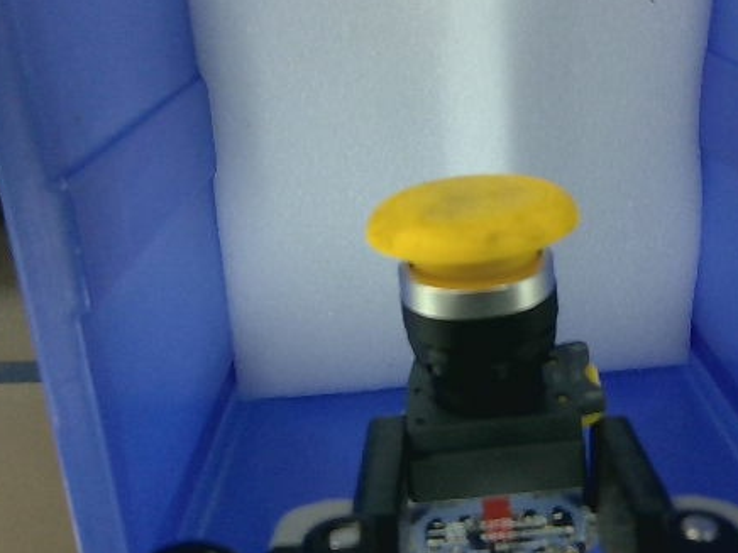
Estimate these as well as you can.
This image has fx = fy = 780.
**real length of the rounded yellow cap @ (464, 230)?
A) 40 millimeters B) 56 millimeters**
A

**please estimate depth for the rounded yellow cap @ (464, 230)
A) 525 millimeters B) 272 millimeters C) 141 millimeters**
C

